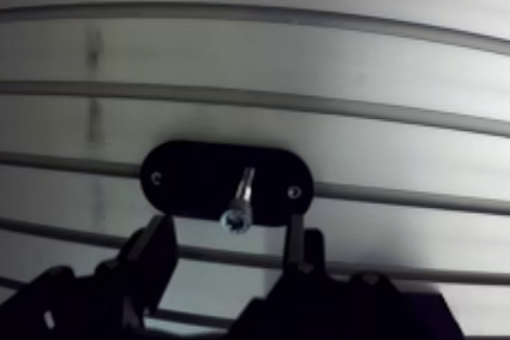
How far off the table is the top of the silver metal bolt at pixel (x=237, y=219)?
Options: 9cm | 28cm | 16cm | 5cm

5cm

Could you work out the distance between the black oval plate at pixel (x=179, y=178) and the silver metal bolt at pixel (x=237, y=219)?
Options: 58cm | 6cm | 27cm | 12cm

6cm

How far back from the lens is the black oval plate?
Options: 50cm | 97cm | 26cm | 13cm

26cm

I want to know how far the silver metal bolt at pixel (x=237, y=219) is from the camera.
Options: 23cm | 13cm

23cm

